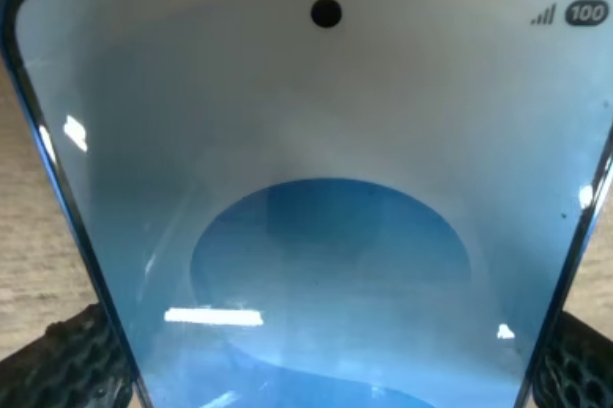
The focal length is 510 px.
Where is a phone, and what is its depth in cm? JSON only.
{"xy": [331, 126], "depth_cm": 6.7}
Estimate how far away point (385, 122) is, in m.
0.07
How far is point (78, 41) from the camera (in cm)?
6.2
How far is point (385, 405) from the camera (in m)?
0.10
